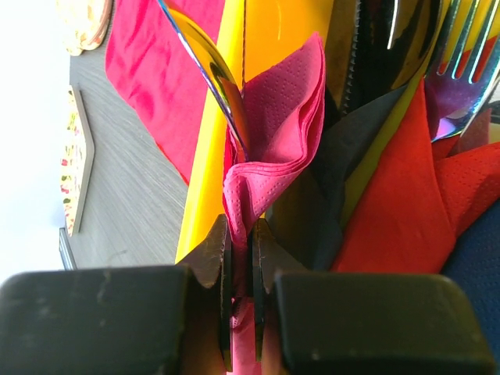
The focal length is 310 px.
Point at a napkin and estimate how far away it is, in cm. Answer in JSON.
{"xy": [424, 197], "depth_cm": 11.1}
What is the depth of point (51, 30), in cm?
73.3
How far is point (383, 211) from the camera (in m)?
0.129
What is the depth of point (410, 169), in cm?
11.9
